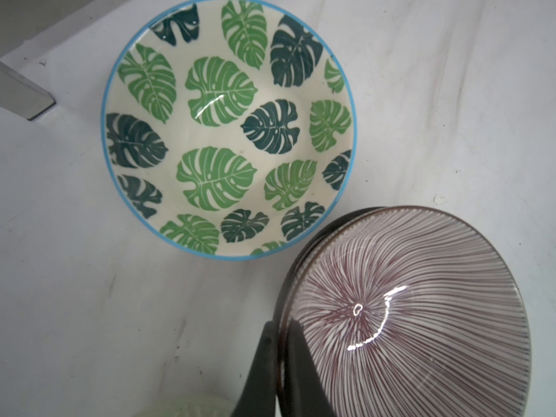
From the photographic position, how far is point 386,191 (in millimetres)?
177

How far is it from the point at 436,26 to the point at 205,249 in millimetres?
243

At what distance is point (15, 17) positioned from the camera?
0.113 metres

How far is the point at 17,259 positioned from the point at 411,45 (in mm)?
318

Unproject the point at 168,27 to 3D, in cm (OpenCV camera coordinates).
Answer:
(-5.5, -8.5, 11.7)

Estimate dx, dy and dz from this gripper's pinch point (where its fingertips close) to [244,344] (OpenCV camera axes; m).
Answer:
(-0.024, 0.038, 0.068)

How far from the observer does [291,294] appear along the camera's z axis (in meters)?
0.090

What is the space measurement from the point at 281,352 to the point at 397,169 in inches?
6.00

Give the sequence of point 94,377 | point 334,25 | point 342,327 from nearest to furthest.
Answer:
1. point 342,327
2. point 94,377
3. point 334,25

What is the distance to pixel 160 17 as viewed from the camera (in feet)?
0.373

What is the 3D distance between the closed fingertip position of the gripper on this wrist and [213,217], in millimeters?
73

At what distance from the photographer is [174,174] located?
14.1cm

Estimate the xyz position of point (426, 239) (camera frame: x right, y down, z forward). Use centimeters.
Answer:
(7.5, 1.5, 11.7)

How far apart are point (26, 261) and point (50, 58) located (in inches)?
5.05

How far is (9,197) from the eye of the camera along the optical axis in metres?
0.155

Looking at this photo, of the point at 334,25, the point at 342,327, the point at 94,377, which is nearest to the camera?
the point at 342,327

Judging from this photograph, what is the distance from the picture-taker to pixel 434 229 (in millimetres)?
113

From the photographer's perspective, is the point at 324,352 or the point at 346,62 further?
the point at 346,62

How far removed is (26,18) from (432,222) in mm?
219

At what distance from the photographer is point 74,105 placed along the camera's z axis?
161 millimetres

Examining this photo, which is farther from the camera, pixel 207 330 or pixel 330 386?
pixel 207 330

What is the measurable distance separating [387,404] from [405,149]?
0.510 feet

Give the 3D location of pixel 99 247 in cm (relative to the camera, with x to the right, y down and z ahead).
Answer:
(-11.8, 2.4, 15.8)

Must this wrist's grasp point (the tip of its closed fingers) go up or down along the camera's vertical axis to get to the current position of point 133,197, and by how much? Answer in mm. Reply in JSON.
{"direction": "up", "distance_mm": 53}

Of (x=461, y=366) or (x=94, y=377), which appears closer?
(x=461, y=366)

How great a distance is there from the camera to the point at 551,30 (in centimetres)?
19.7

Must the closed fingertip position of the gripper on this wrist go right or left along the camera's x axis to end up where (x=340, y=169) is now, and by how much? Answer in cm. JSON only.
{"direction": "right", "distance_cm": 3.1}
